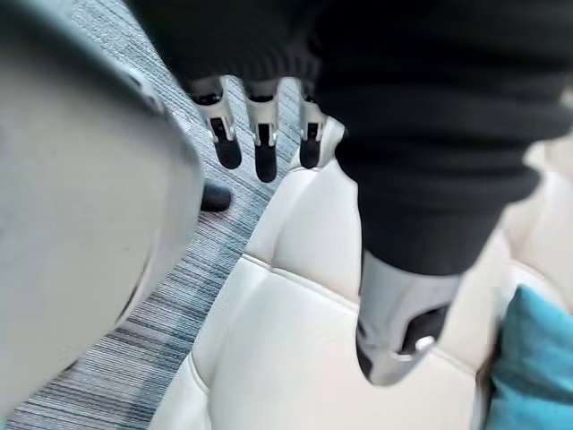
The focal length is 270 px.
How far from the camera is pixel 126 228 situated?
15.8 cm

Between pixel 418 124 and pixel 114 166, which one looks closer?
pixel 418 124

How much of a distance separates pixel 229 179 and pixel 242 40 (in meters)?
0.614

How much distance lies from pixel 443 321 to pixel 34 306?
16.4 centimetres

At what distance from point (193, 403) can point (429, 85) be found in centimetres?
46.6

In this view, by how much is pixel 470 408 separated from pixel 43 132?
0.495 m

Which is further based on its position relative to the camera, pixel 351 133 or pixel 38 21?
pixel 38 21

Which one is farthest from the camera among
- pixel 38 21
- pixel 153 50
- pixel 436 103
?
pixel 153 50

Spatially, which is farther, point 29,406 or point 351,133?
point 29,406

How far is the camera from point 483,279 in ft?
1.245

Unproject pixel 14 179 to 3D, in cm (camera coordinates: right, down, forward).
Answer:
(-9.9, -1.5, 9.6)

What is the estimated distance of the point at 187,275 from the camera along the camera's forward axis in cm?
59.9

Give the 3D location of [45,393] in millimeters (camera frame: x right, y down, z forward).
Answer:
(-440, 303, 471)

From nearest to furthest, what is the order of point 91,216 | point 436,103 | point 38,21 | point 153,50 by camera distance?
point 436,103 < point 38,21 < point 91,216 < point 153,50

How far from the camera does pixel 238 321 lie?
1.299ft

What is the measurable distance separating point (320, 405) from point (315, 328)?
71 millimetres

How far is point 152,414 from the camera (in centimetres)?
54.5

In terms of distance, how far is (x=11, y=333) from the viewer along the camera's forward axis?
116 mm

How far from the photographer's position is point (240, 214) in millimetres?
666

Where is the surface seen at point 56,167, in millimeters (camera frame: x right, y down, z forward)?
(-94, -22, 108)

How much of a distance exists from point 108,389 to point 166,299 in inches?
7.31

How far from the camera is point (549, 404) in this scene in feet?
1.053

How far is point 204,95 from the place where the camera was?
0.122 meters
